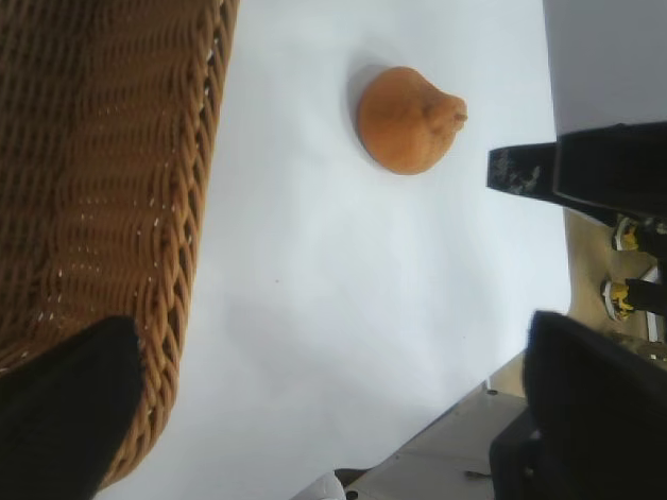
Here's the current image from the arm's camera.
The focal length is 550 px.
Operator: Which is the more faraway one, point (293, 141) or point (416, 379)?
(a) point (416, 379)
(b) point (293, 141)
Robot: (a) point (416, 379)
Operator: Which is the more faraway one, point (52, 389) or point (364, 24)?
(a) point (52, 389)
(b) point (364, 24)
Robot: (b) point (364, 24)
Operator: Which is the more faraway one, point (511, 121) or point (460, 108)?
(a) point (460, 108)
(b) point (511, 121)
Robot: (b) point (511, 121)
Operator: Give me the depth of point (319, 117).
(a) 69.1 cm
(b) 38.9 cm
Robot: (b) 38.9 cm
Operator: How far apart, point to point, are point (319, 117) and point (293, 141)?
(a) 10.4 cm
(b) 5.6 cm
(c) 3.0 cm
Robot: (c) 3.0 cm
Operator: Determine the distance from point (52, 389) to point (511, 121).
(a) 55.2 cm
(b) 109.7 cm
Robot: (a) 55.2 cm
